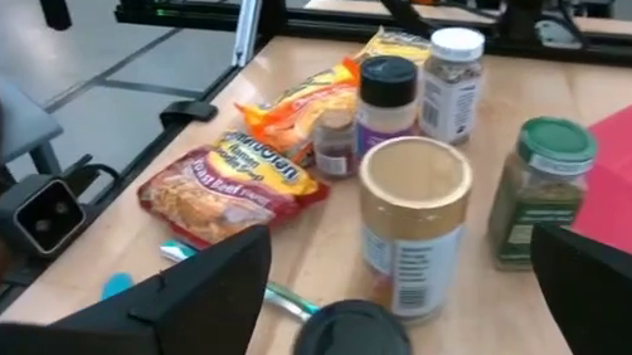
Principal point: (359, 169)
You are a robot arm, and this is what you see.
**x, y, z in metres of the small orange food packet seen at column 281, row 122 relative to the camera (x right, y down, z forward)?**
(-0.078, -0.044, 0.397)

